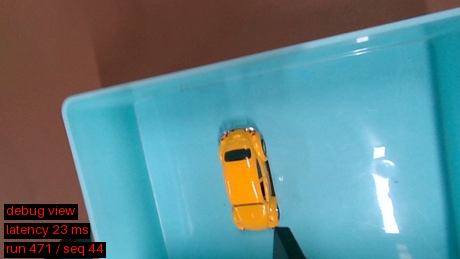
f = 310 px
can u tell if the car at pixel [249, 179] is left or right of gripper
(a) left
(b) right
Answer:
b
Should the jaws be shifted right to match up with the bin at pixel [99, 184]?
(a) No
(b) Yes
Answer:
a
